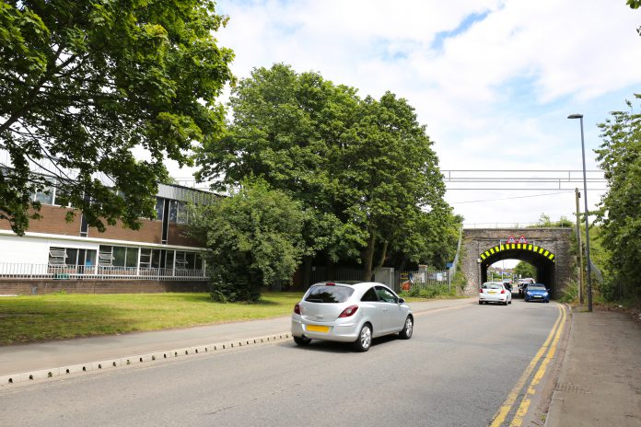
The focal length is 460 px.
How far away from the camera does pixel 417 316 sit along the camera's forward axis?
1936 cm

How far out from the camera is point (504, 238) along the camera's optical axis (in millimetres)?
43281

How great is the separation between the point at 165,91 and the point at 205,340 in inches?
218

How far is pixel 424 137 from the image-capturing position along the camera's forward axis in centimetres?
3166

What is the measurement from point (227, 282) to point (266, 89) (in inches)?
609

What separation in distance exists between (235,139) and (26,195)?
1711 centimetres

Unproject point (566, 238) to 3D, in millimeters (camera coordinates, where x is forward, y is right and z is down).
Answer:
(41656, 22205, 2283)

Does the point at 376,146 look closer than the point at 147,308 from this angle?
No

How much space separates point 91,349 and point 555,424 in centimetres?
810

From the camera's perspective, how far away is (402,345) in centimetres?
1087

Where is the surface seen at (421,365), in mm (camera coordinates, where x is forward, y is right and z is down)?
(8375, 1827, 2762)

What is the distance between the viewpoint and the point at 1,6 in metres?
6.61

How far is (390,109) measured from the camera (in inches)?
1208

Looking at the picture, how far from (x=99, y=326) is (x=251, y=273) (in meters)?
10.1

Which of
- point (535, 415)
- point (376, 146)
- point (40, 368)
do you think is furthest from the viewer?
point (376, 146)

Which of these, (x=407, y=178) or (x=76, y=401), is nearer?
(x=76, y=401)

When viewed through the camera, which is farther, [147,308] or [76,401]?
[147,308]

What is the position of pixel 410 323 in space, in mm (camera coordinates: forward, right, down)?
(12117, 2354, 2885)

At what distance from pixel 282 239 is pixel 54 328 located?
10962 millimetres

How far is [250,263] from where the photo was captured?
21.5 m

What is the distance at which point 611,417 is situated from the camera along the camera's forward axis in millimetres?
5352

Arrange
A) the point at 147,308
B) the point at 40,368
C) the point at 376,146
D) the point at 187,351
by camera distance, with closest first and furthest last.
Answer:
the point at 40,368 → the point at 187,351 → the point at 147,308 → the point at 376,146

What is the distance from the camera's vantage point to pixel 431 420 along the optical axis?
17.3 ft
